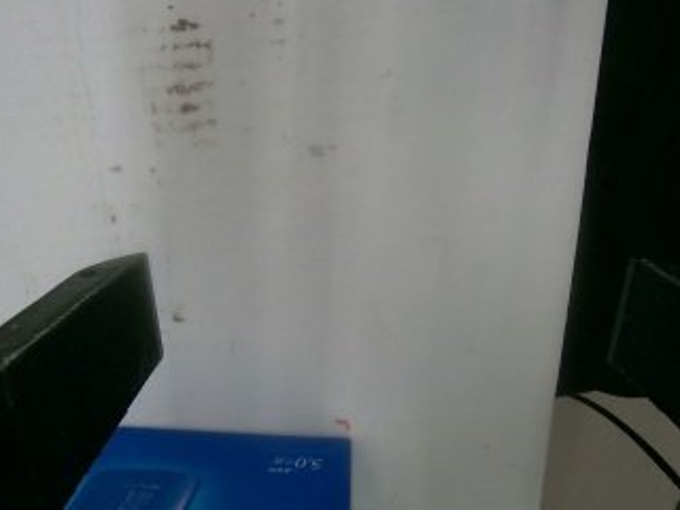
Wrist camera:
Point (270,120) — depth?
Relative to the camera, point (270,120) sits at a depth of 27.3 cm.
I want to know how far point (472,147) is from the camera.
Point (472,147) lies at roughly 27.4 cm from the camera.
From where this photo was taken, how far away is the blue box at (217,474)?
Looking through the camera, the blue box at (217,474) is about 28.3 cm away.
